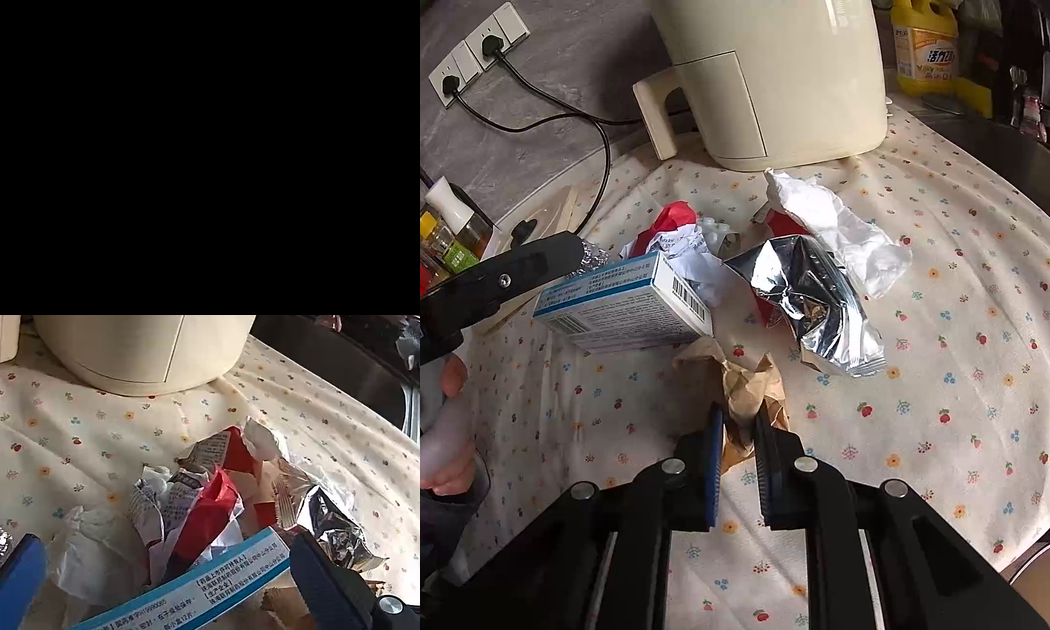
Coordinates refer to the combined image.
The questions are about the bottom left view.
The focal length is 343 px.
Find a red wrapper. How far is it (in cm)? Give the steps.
Pixel: (211, 511)
Edge pixels: (185, 520), (216, 538)
Size in the image = √((216 − 185)² + (538 − 520)²) = 36 px
True size ≈ 1.7 cm
Depth = focal length × true size / size in the image = 343 × 1.7 / 36 = 16.2 cm
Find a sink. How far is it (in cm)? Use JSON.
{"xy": [333, 350], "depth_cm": 63.3}
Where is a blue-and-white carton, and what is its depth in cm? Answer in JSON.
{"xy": [172, 611], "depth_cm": 11.9}
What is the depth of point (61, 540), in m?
0.169
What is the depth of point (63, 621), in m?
0.159
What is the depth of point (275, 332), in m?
0.655
